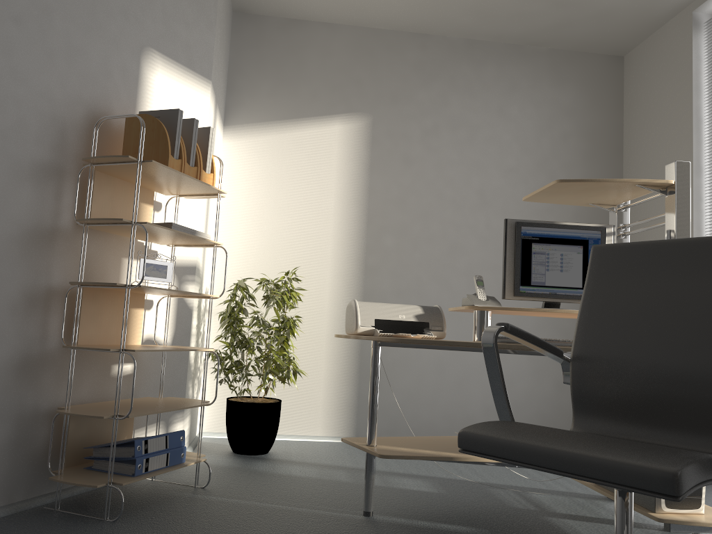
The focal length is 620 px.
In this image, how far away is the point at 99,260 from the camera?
2.74 m

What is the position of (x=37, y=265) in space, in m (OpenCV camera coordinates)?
(-1.26, -0.01, 2.43)

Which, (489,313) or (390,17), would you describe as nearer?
(489,313)

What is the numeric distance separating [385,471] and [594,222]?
2511 millimetres

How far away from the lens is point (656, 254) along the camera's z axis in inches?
67.2

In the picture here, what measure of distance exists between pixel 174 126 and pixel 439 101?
2427mm

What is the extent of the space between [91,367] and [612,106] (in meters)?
4.10

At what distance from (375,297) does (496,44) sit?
84.2 inches

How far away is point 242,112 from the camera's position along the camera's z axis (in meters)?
4.37

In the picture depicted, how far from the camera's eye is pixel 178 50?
10.7 ft

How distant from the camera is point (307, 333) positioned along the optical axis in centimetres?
427

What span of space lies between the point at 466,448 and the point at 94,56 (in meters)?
2.33

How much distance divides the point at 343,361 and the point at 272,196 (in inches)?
49.6

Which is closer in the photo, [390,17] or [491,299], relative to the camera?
[491,299]

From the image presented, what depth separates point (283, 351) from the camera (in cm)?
382

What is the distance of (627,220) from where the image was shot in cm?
314

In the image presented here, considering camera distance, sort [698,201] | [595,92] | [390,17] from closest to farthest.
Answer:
[698,201]
[390,17]
[595,92]

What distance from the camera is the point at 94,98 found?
2.71 m

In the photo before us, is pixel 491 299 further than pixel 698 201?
No

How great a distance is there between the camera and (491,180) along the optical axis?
15.0 feet

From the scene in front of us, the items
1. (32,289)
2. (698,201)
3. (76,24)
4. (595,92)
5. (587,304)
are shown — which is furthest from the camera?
(595,92)

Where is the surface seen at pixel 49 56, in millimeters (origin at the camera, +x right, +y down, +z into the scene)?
(-1228, -843, 2473)

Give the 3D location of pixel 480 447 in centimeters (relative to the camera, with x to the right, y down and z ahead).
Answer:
(28, 40, 137)
